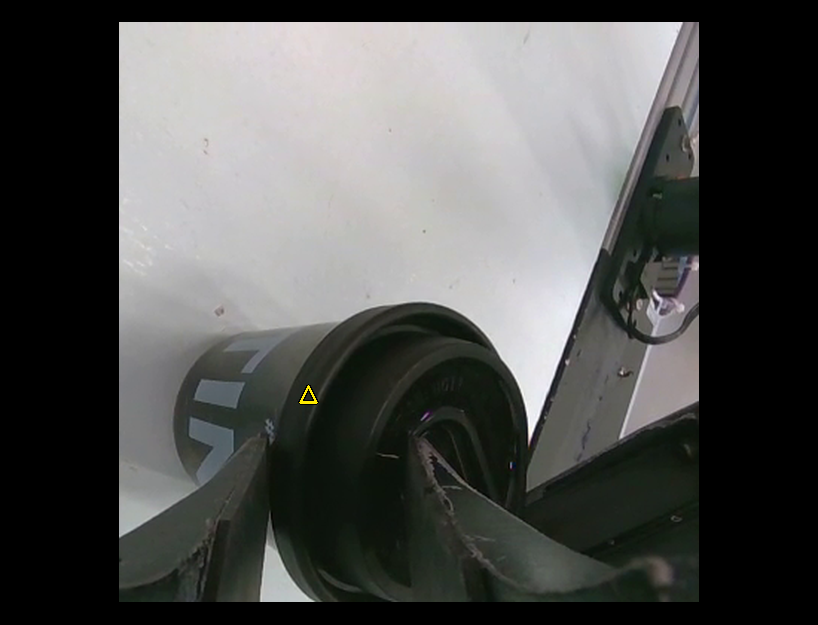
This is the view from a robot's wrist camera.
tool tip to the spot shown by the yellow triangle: 2.5 cm.
